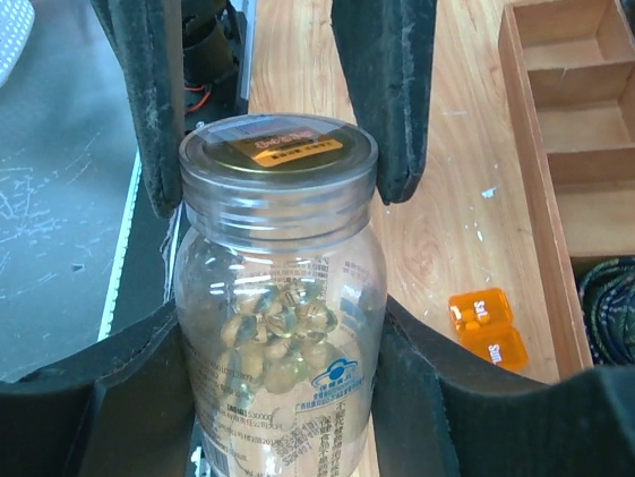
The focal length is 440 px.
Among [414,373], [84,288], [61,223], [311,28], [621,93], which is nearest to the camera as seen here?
[414,373]

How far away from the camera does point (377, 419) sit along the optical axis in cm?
11.9

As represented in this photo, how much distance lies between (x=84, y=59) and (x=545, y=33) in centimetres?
56.4

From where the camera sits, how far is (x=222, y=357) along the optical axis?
0.10 meters

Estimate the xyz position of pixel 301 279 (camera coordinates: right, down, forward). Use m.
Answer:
(-0.003, 0.008, 0.091)

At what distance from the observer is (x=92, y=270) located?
1.395 feet

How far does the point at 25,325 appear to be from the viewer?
1.352ft

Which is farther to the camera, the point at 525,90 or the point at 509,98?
the point at 509,98

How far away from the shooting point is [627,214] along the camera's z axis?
13.48 inches

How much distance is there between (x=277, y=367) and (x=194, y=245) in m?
0.03

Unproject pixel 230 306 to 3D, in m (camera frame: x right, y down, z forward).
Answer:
(-0.018, 0.014, 0.092)

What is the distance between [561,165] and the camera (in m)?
0.34

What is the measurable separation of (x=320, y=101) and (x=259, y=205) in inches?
16.17

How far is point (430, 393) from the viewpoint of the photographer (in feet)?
0.23

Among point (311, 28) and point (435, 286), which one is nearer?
point (435, 286)

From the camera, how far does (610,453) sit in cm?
3.5

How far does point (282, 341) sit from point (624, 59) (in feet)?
1.30

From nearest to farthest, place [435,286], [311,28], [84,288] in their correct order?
[435,286] → [84,288] → [311,28]

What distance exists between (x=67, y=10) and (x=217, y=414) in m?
0.76

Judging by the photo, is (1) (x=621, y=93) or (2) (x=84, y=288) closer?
(1) (x=621, y=93)

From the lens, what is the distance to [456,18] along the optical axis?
18.87 inches

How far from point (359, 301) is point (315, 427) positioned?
3.1 cm

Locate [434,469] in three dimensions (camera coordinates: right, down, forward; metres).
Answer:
(0.018, 0.036, 0.068)
